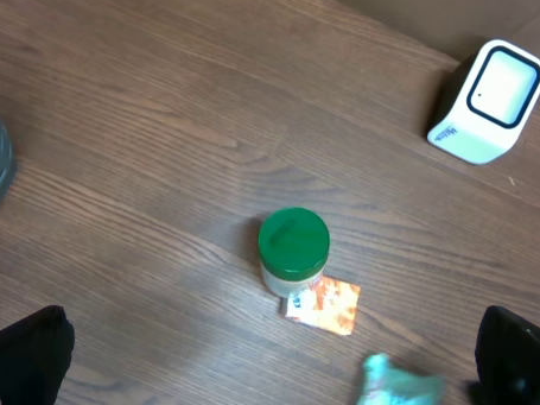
**To bring the teal wrapper horizontally closer to the green-lidded jar, is moving it rightward in the image the wrong way?**
Yes.

**To push the teal wrapper away from the green-lidded jar, which side of the teal wrapper does my hand go on, left or right, from the camera's view?**
Left.

